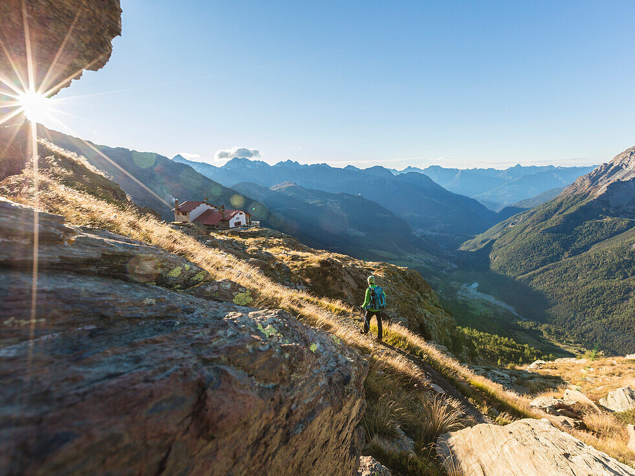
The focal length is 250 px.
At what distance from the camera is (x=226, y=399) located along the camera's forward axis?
3036 millimetres

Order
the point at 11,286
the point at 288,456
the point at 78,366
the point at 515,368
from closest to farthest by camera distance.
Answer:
the point at 78,366 → the point at 11,286 → the point at 288,456 → the point at 515,368

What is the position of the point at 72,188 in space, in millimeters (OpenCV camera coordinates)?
(-12535, -2517, 12570)

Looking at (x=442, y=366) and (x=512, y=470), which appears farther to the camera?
(x=442, y=366)

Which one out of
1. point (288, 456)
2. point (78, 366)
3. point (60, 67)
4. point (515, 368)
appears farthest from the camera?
point (515, 368)

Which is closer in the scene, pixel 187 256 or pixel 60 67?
pixel 187 256

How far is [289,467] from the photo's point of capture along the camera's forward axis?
147 inches

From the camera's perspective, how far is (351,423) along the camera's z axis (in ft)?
16.3

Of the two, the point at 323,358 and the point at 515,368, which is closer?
the point at 323,358

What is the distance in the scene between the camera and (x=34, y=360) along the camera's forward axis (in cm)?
239

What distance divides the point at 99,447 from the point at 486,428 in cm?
770

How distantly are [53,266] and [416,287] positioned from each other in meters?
37.2

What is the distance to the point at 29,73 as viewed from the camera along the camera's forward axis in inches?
391

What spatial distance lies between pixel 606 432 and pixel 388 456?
43.6ft

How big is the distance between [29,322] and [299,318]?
675cm

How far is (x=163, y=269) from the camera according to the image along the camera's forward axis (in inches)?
229

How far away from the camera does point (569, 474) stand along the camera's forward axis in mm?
5168

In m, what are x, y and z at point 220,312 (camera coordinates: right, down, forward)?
(-1.85, 1.42, 4.74)

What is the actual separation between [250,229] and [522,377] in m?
49.9

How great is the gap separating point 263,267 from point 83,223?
46.1 feet

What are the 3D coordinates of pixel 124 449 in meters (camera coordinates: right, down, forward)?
(-1.68, 1.83, 2.15)

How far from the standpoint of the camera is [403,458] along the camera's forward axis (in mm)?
5510

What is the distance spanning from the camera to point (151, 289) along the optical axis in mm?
4782
